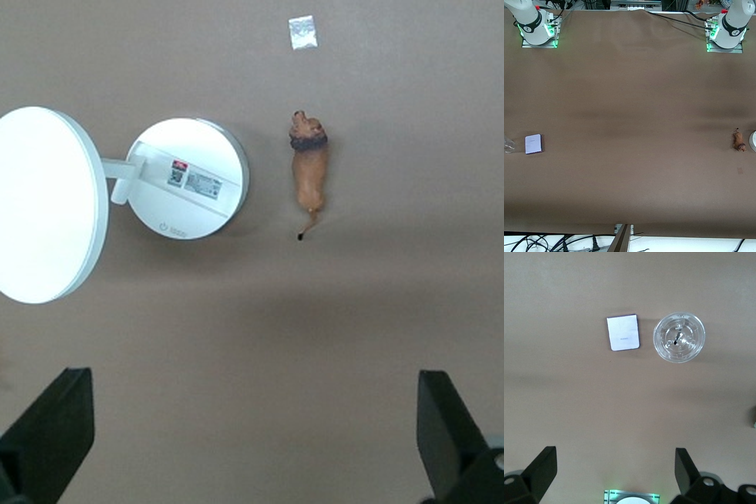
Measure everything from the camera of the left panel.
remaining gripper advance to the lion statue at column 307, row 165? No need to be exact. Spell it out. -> Thirteen inches.
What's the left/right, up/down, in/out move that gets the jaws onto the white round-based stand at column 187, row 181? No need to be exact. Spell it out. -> Four inches left, then one inch up, then fifteen inches forward.
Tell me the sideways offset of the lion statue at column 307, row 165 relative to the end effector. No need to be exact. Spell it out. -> One inch right.
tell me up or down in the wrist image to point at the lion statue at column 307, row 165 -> Up.
